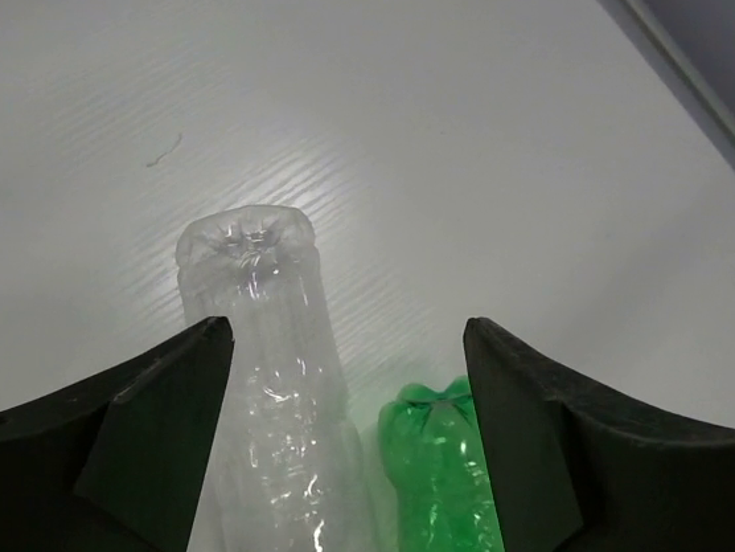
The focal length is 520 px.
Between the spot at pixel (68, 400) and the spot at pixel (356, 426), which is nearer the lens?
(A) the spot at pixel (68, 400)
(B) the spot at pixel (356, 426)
(A)
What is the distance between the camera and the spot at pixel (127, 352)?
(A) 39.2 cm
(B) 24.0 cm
(B)
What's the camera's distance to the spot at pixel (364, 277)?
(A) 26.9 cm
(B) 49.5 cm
(A)
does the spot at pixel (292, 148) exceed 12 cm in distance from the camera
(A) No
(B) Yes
(B)
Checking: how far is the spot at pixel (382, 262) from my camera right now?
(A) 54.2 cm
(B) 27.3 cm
(B)
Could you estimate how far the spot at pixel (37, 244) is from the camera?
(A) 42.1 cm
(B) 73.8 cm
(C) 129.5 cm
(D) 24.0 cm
(D)
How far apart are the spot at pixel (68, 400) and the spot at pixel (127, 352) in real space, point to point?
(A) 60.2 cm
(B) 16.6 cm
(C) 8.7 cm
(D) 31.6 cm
(B)
